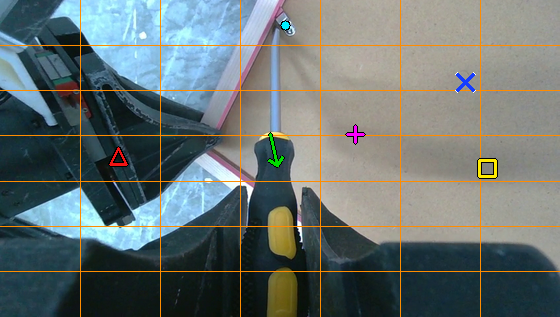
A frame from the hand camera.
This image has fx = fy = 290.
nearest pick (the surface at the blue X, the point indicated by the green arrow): The point indicated by the green arrow
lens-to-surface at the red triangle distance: 6.1 inches
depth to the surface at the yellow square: 7.3 inches
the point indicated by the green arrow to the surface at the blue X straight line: 5.4 inches
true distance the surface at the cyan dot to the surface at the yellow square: 6.5 inches
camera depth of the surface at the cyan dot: 7.9 inches
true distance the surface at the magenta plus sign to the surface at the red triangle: 6.0 inches
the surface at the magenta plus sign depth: 8.2 inches
